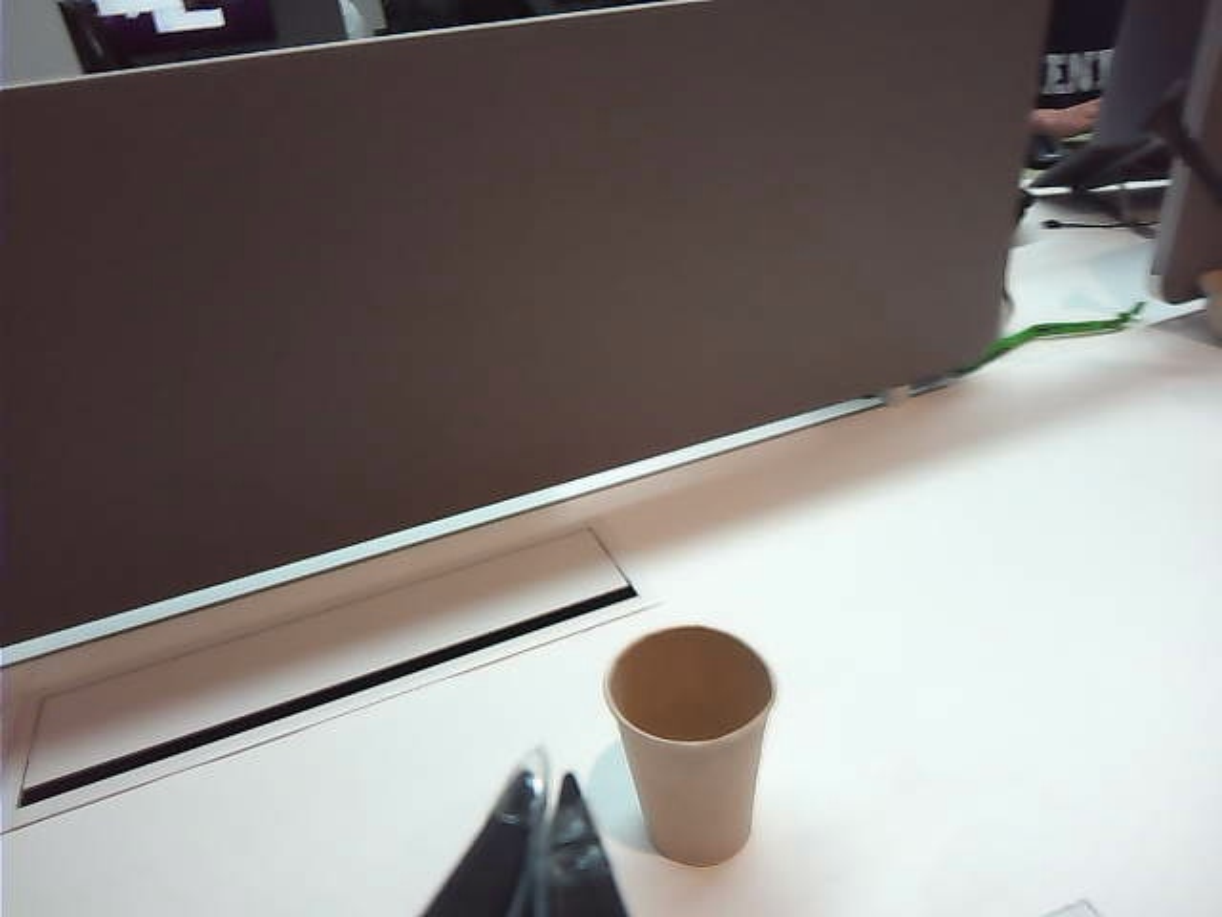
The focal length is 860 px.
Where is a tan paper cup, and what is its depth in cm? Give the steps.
Position in the image: (690, 688)
Endpoints: (670, 628), (740, 848)
Size in pixels = √((740 - 670)² + (848 - 628)²) = 231 px
Physical size ≈ 10.6 cm
Depth = focal length · physical size / size in pixels = 860 · 10.6 / 231 = 39.5 cm
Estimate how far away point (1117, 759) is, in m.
0.437
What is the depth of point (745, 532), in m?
0.637
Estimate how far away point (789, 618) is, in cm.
55.2
